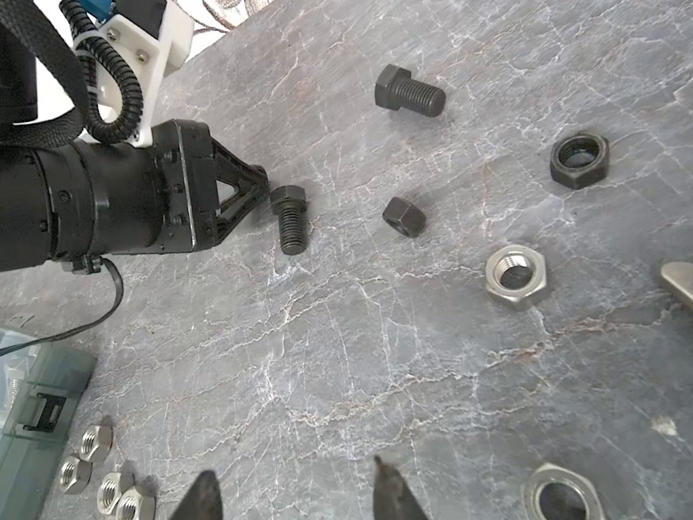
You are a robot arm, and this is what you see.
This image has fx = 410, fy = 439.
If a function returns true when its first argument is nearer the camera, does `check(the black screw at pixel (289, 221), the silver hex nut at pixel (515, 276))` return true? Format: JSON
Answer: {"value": "no"}
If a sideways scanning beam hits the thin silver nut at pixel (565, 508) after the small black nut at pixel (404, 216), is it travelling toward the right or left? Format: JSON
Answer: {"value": "right"}
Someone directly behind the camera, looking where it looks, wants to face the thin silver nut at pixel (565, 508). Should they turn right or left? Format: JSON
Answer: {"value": "right"}
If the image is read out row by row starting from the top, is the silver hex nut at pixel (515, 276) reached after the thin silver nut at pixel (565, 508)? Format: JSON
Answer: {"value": "no"}
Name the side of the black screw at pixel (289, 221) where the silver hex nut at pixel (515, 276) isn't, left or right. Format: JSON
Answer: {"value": "left"}
